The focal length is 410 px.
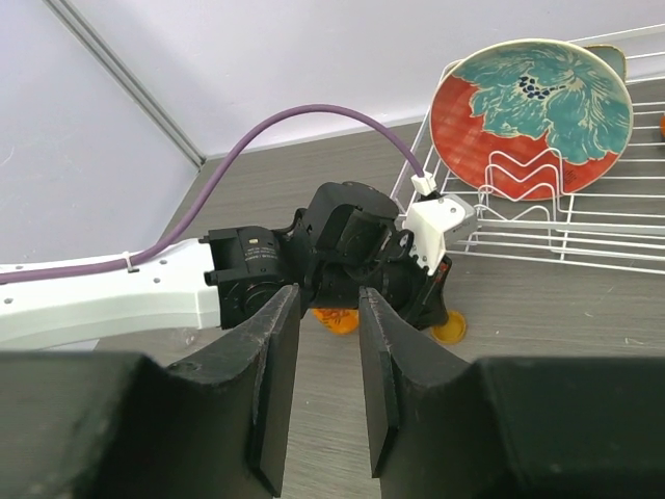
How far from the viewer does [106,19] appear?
81.2 cm

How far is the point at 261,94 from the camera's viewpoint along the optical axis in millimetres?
855

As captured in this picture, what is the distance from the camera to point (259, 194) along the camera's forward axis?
84.2 centimetres

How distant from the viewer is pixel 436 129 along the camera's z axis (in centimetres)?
52.3

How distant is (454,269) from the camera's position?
538mm

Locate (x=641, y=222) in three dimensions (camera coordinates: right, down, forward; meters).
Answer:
(0.351, -0.030, 0.459)

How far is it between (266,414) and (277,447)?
0.080 ft

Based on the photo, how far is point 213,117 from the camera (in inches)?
37.64

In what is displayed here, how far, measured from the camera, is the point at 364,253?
344 millimetres

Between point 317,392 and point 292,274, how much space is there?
24.3cm

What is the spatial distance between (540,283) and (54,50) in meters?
0.956

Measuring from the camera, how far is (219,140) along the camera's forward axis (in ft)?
3.348

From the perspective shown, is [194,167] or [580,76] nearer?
[580,76]

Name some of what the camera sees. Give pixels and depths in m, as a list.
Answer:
- cap (450, 331): 0.485 m

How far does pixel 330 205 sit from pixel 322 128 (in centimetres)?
60.6

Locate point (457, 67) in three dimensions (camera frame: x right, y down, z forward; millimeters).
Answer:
(136, -200, 444)

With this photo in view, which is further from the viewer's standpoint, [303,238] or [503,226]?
[503,226]

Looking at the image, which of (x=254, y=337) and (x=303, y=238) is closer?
(x=254, y=337)
